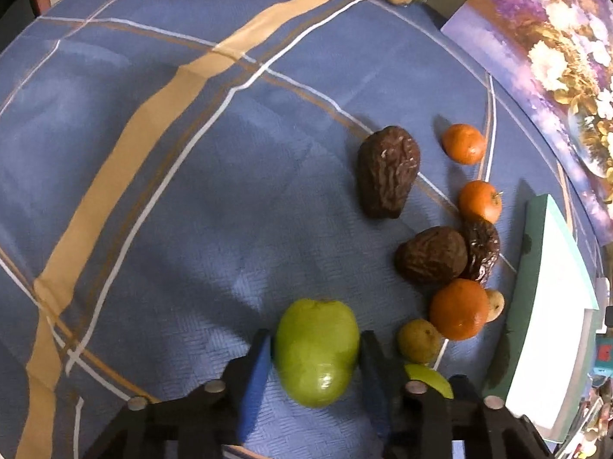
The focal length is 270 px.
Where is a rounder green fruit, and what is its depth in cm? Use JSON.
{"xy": [318, 337], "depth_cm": 10.1}
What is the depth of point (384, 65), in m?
0.167
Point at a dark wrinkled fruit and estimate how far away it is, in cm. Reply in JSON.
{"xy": [390, 156], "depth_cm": 12.7}
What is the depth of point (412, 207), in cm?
15.5
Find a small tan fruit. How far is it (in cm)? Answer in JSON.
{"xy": [496, 298], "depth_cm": 15.0}
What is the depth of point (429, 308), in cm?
15.1
